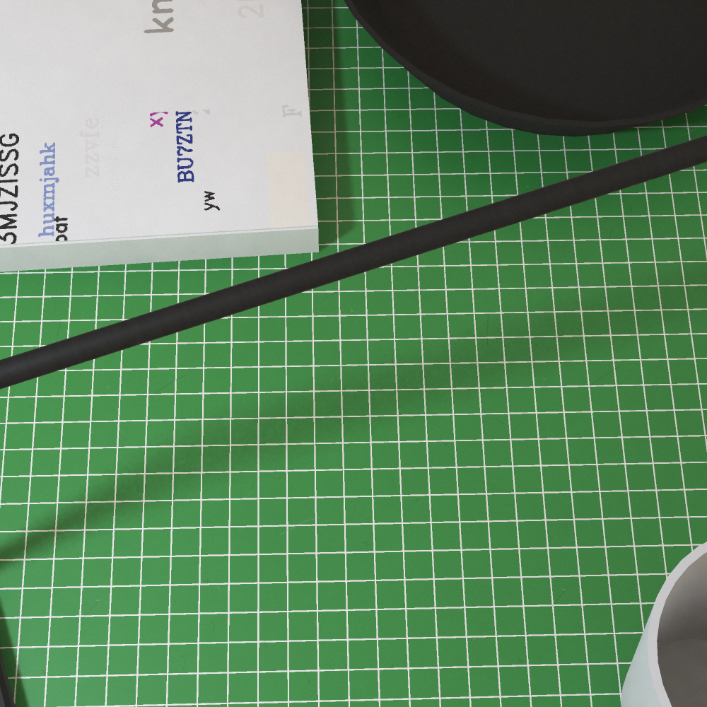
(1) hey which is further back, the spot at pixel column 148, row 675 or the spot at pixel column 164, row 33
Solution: The spot at pixel column 164, row 33.
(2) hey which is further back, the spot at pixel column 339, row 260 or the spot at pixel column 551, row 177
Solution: The spot at pixel column 551, row 177.
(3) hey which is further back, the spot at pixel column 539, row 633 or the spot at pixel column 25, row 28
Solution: The spot at pixel column 25, row 28.
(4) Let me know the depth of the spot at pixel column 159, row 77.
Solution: Approx. 24.4 inches.
